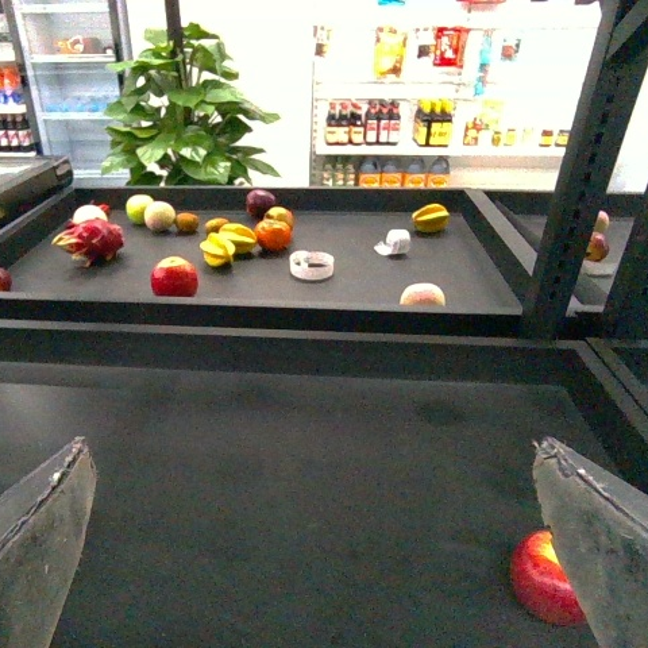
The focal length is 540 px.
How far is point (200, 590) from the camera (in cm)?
54.4
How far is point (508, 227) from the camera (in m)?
1.221
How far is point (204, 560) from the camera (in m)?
0.572
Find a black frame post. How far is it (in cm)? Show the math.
Location: (613, 81)
Edges: (564, 164), (611, 176)
Apparent size = sqrt((611 - 564)^2 + (176 - 164)^2) = 49 px
Physical size: about 6.2 cm
Depth = focal length * physical size / apparent size = 540 * 6.2 / 49 = 68.3 cm
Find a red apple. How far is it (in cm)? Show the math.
Location: (174, 276)
Edges: (151, 276), (196, 276)
Apparent size = 196 - 151 = 45 px
Physical size: about 8.8 cm
Depth = focal length * physical size / apparent size = 540 * 8.8 / 45 = 105.6 cm
